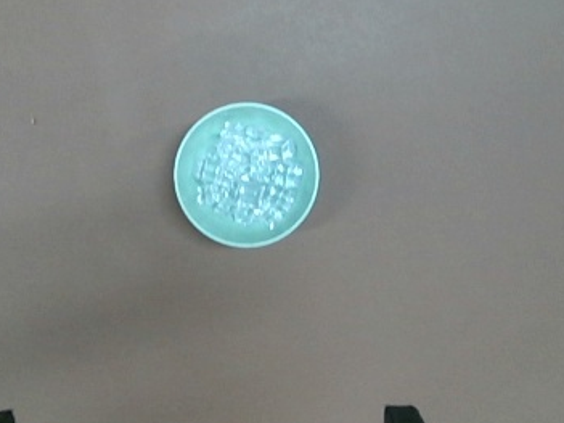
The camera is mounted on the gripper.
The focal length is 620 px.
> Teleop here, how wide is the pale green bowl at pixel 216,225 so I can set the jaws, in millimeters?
About 137 millimeters across.
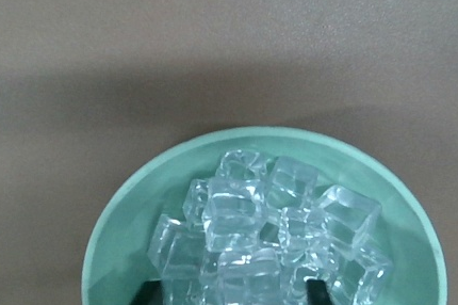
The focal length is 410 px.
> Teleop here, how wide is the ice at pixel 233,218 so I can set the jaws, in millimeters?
About 26 millimeters across.
